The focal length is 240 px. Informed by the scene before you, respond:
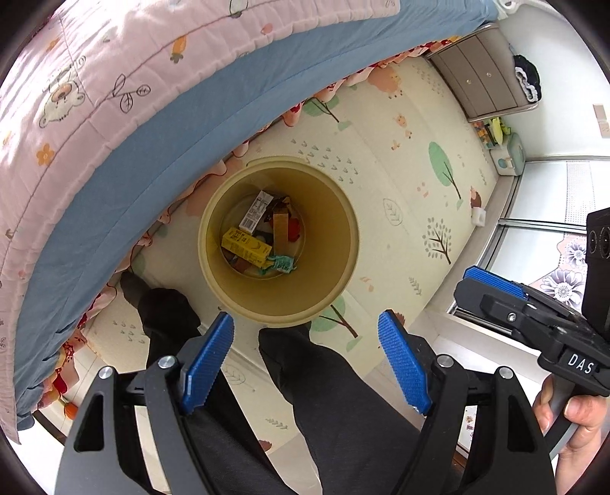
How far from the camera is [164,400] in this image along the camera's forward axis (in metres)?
0.05

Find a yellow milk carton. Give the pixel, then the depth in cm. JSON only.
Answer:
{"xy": [245, 245], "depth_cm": 56.1}

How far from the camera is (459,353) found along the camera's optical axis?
2.661 feet

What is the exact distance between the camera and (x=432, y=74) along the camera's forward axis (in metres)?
0.77

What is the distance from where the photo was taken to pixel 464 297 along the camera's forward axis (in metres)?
0.11

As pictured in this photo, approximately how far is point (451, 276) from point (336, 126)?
2.571ft

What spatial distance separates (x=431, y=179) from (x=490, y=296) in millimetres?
882

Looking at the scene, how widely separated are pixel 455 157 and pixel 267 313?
1038 millimetres

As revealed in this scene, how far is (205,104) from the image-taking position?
7.33 inches

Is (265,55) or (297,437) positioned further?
(297,437)

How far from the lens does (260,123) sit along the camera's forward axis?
1.197ft

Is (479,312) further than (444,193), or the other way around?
(444,193)

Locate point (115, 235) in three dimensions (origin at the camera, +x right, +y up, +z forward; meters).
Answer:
(-0.268, 0.026, 0.249)

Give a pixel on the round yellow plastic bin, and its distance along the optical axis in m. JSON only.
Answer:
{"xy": [344, 214], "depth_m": 0.427}

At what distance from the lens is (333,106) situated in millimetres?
646

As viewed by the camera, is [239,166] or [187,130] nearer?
[187,130]

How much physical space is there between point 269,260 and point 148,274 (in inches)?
13.76

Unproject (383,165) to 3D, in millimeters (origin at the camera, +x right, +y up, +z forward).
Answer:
(263, 305, 728)

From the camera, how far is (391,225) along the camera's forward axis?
2.523ft
